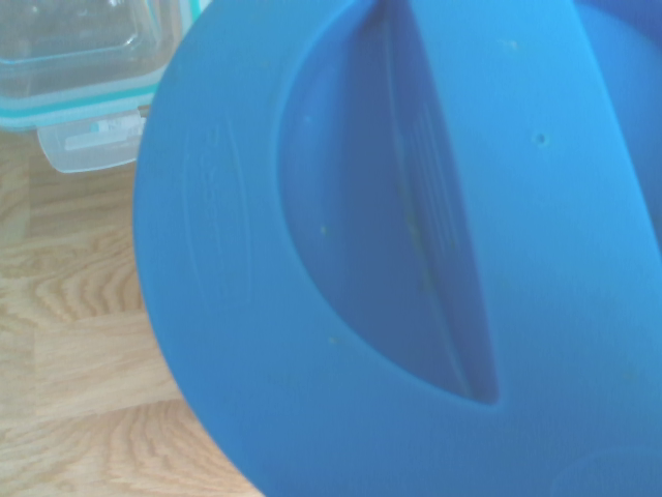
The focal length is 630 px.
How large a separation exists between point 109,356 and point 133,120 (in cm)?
12.4

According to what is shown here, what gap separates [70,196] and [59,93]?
71 mm

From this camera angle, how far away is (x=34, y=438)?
321mm

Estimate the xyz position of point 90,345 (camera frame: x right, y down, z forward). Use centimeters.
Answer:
(-12.8, 5.4, 33.6)

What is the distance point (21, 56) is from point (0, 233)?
0.320ft

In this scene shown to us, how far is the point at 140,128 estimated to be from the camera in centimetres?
31.4

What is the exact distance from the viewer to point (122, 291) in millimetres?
345

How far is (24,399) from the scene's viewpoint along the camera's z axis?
32.7cm

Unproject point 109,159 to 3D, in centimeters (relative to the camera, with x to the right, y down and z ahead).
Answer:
(-11.2, -4.2, 31.7)

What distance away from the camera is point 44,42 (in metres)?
0.34

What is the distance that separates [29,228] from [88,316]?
6.3 centimetres

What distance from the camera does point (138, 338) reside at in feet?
1.11

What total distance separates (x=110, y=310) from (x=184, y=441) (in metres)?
0.08

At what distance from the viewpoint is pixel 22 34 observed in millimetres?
340

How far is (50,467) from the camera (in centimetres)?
31.7

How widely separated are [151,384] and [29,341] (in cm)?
7.0

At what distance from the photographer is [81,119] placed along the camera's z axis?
0.31m

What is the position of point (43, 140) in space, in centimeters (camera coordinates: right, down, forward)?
(-13.8, -4.9, 30.4)
